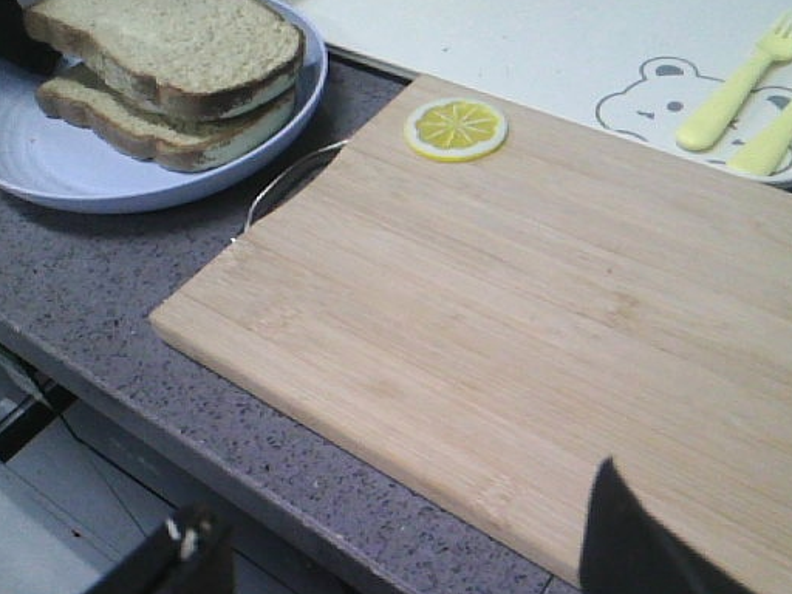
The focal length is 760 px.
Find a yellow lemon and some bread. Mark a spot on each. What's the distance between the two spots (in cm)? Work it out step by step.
Yellow lemon: at (450, 130), depth: about 43.4 cm
Bread: at (186, 54), depth: about 43.2 cm
Offset across the image: about 15.5 cm
Depth offset = 43.4 - 43.2 = 0.2 cm
Straight-line distance = sqrt(offset across the image^2 + depth offset^2) = sqrt(15.5^2 + 0.2^2) = 15.5 cm
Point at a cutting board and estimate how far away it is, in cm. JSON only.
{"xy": [554, 305], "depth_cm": 35.2}
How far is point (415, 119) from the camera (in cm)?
44.3
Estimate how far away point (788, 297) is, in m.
0.346
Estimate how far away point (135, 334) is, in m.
0.377
